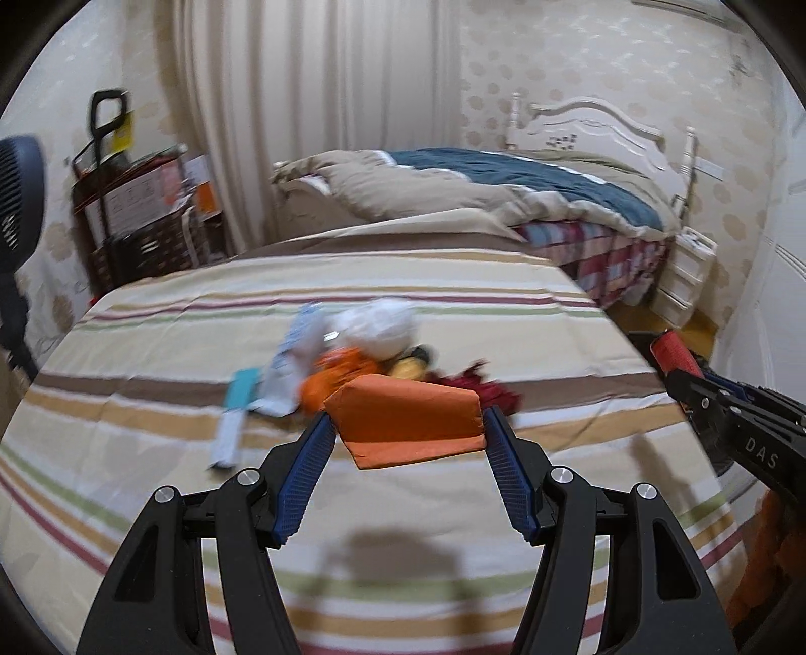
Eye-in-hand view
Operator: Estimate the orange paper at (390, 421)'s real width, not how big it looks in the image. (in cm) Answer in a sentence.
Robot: The span of the orange paper at (390, 421) from edge to edge is 3.1 cm.
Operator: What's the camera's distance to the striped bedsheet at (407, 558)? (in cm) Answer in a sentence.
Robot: The striped bedsheet at (407, 558) appears at a camera distance of 13.1 cm.
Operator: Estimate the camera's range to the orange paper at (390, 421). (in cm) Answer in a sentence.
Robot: The depth of the orange paper at (390, 421) is 11.1 cm.
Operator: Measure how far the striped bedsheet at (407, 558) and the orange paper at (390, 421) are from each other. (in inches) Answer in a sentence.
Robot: Measured point to point, the striped bedsheet at (407, 558) and the orange paper at (390, 421) are 3.4 in apart.
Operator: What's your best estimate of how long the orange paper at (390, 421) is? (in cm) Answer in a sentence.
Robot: Measured end to end, the orange paper at (390, 421) is approximately 5.4 cm.
